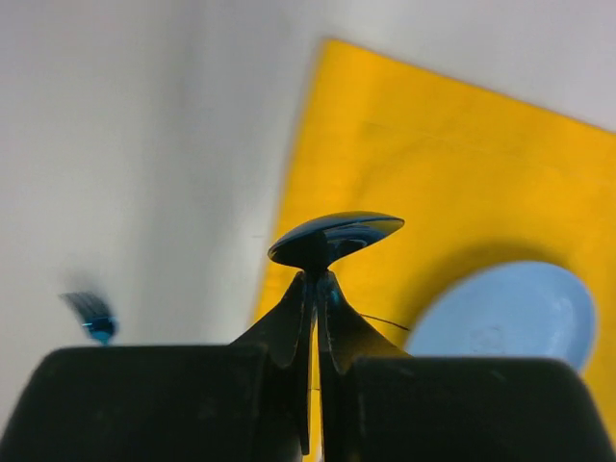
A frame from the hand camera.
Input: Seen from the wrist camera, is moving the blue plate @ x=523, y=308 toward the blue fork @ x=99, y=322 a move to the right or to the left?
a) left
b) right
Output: a)
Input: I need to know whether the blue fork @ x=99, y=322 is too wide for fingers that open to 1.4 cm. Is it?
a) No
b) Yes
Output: b)
